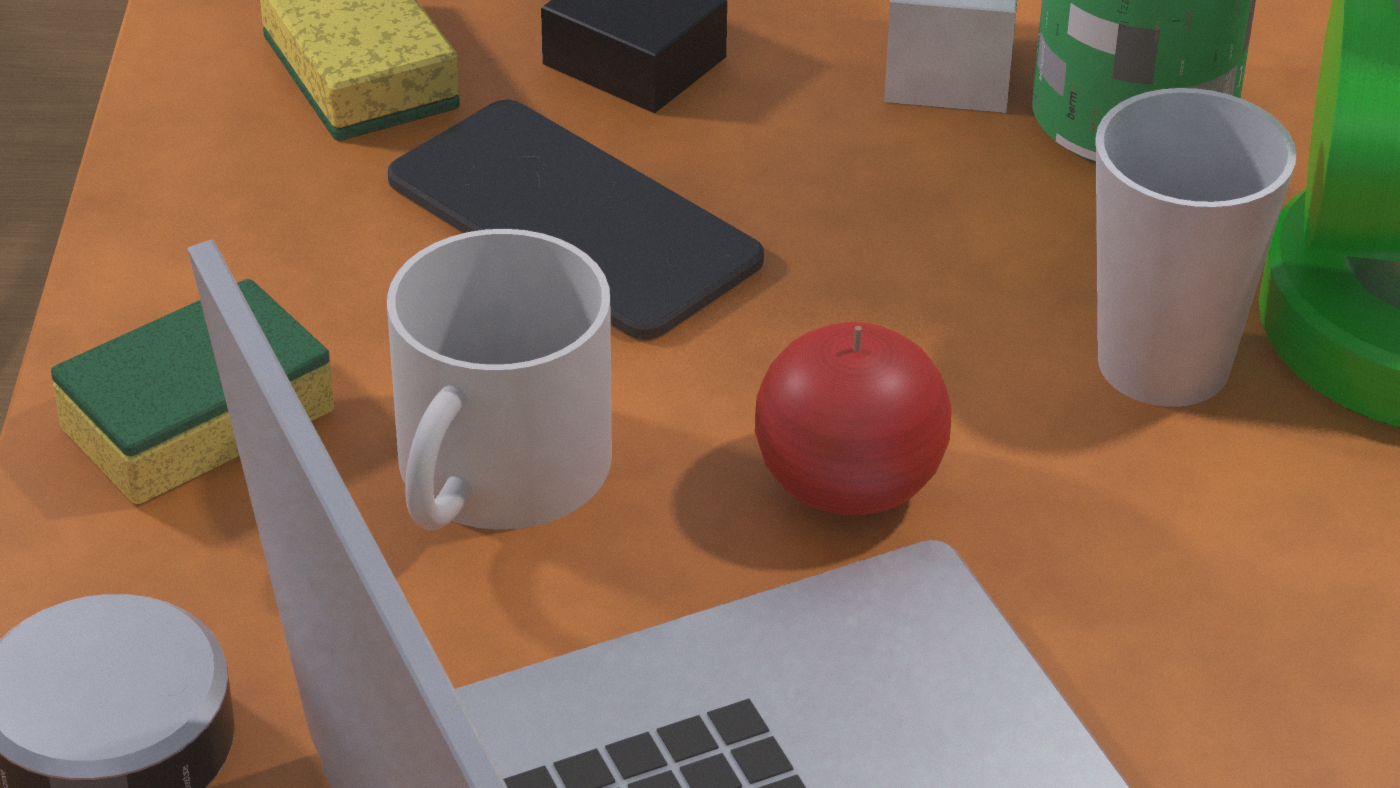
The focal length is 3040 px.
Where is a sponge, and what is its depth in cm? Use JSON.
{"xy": [364, 61], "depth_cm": 130.1}
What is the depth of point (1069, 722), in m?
1.041
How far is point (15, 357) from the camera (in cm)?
249.7
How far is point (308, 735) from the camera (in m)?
1.049
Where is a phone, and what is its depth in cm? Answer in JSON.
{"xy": [580, 207], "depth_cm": 126.1}
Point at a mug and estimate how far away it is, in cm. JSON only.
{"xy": [500, 414], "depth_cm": 109.0}
